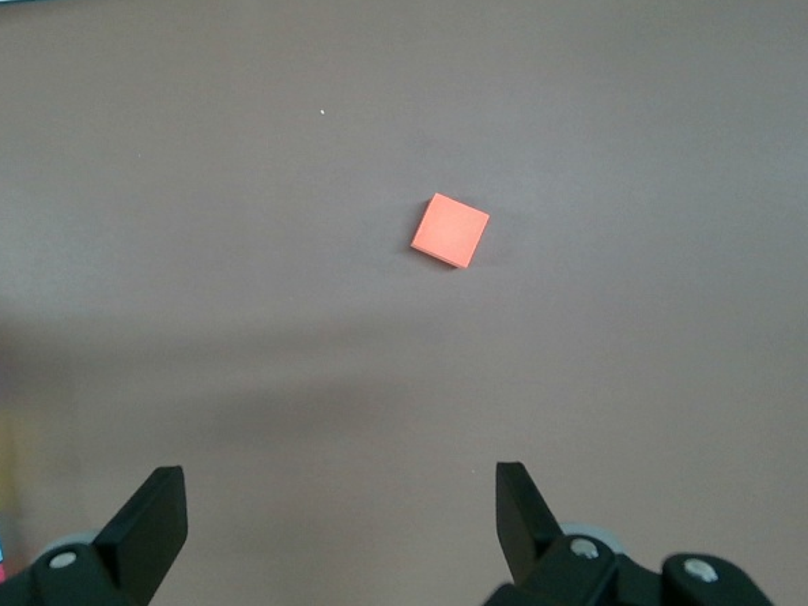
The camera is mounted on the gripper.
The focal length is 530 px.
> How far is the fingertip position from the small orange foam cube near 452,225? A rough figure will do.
16 in.
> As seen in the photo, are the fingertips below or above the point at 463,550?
Above.
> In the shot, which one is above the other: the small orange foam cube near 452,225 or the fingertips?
The small orange foam cube near 452,225.
